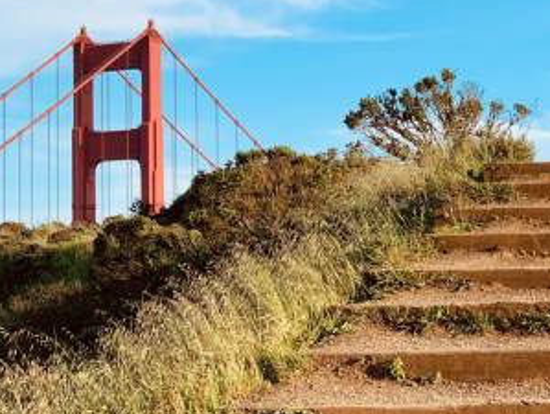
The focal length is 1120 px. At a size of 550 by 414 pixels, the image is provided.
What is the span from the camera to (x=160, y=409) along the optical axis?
218 inches

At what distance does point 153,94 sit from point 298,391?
68.7 feet

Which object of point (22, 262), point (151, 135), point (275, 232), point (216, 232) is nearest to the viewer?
point (275, 232)

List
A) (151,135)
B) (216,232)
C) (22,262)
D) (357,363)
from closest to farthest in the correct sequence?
(357,363) → (216,232) → (22,262) → (151,135)

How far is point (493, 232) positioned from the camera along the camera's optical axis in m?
8.63

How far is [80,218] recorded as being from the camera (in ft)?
85.7

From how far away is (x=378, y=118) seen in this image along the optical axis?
17.6 m

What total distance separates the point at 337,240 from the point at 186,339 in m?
2.22

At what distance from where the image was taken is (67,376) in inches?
234

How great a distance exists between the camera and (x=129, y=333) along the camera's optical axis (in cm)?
657

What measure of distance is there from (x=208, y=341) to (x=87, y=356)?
1.34 m

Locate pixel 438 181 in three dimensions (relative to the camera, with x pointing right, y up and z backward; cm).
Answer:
(142, 22, -965)

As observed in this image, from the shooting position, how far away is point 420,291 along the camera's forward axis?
7650 millimetres

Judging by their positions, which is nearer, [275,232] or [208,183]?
[275,232]

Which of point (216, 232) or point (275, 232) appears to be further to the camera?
point (216, 232)

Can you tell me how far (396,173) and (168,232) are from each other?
3.15 meters

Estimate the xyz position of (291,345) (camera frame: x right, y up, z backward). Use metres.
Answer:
(0.10, -0.81, -6.61)

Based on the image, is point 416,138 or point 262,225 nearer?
point 262,225

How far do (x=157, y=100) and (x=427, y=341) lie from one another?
20374 millimetres

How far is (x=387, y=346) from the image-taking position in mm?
6677

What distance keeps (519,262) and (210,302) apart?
2.80 meters

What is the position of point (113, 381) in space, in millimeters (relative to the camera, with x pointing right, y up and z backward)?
(-815, -880, -5713)

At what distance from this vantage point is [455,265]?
805 centimetres
